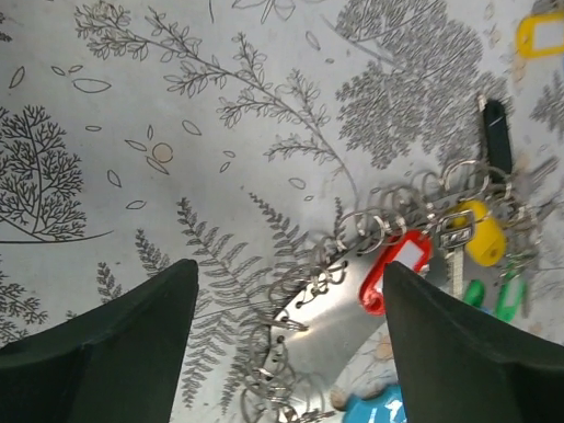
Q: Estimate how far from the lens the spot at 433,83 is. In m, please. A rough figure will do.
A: 0.21 m.
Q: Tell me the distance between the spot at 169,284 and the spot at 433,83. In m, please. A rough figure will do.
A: 0.16 m.
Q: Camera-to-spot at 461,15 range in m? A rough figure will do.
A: 0.21 m.
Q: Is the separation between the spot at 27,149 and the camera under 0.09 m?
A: Nope.
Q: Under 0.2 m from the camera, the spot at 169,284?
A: Yep.
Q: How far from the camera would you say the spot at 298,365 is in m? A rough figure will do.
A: 0.21 m.
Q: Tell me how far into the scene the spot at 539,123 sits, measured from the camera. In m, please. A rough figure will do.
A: 0.25 m.
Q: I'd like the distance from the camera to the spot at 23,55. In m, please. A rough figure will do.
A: 0.13 m.
